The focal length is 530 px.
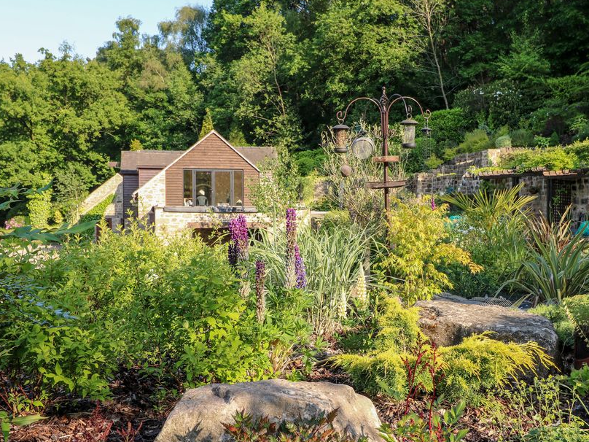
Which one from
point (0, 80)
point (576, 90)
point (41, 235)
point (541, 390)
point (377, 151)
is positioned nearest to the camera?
point (41, 235)

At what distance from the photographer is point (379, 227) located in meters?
6.75

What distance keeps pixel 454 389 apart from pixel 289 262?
1546 mm

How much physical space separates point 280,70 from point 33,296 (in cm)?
3147

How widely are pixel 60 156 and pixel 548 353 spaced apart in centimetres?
3843

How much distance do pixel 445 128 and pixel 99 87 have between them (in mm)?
25864

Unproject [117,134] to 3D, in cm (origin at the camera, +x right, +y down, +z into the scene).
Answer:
(-1309, -639, 4025)

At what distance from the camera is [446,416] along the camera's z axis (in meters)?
1.82

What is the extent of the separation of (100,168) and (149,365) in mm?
38645

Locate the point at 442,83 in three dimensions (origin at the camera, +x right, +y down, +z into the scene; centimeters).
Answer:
(776, -718, 2767)

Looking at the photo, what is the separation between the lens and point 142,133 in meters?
38.9

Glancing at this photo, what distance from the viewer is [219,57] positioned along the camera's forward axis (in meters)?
39.1

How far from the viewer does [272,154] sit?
89.2ft

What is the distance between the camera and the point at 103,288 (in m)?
3.36

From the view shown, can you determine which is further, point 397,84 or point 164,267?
point 397,84

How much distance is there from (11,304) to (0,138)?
1554 inches

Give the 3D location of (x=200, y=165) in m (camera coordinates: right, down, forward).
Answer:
(-3.92, -2.34, 22.60)

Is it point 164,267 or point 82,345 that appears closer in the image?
point 82,345

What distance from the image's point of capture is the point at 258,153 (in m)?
26.8

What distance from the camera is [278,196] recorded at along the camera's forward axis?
56.5 feet

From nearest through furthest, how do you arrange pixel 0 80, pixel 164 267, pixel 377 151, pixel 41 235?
pixel 41 235 → pixel 164 267 → pixel 377 151 → pixel 0 80

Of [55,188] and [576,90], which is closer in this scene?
[576,90]

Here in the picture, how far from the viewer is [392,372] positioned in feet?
10.6
